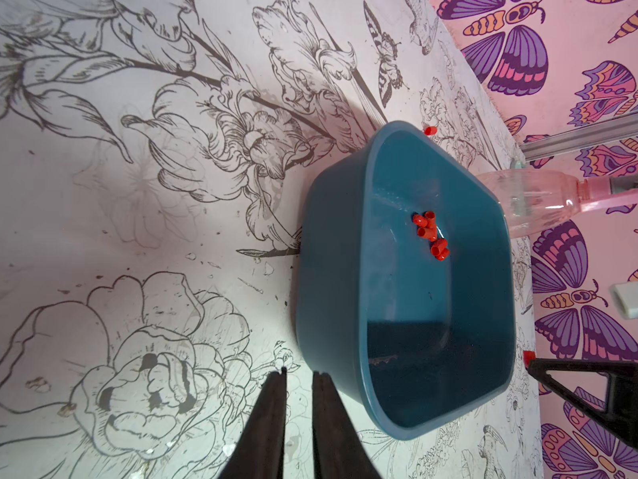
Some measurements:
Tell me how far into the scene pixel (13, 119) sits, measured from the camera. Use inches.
3.8 in
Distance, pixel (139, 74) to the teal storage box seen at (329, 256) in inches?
5.1 in
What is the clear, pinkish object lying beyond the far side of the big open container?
A see-through bottle
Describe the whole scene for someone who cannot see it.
An open blue-teal bin with a few small red pieces inside sits on a white surface printed with dark outlined flowers. Behind it are a clear pinkish bottle and a pink backdrop covered in purple and orange butterflies. Dark gripper parts poke in at the bottom and right edges, and a few more red pieces are outside the bin.
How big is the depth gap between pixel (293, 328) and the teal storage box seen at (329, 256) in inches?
1.1 in
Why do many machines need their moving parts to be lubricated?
Lubrication reduces friction, which cuts down on wear and heat.
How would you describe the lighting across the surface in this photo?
The lighting is soft and uneven, with a pinkish tint in places and shading toward the lower part.
